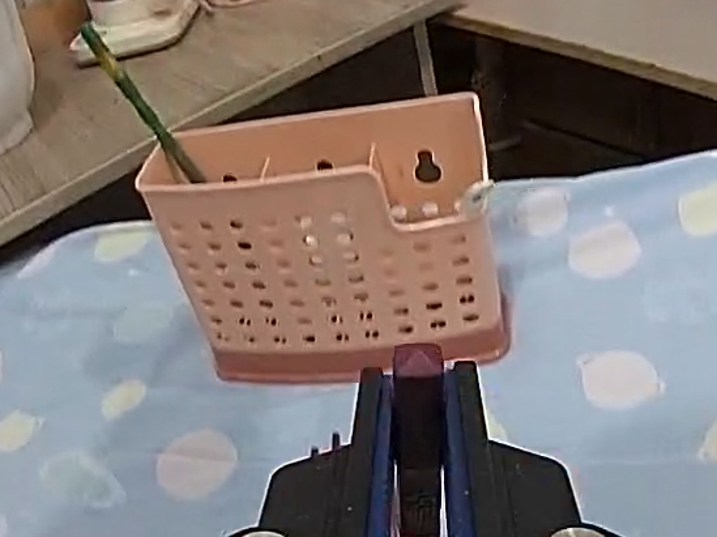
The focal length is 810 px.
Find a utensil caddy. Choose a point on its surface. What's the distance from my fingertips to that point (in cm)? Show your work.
Where the fingertips would meet: pixel (428, 419), depth ≈ 12.9 cm
Utensil caddy: pixel (332, 239), depth ≈ 42.5 cm
Forward = object depth - fingertip depth = 42.5 - 12.9 = 29.6 cm
Right of the fingertips ≈ -4.8 cm
Down from the fingertips ≈ -1.3 cm
Total distance = √(forward² + right² + down²) = √(29.6² + (-4.8)² + (-1.3)²) = 30.0 cm
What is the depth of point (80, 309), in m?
0.572
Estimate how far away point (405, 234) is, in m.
0.423
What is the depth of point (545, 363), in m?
0.462
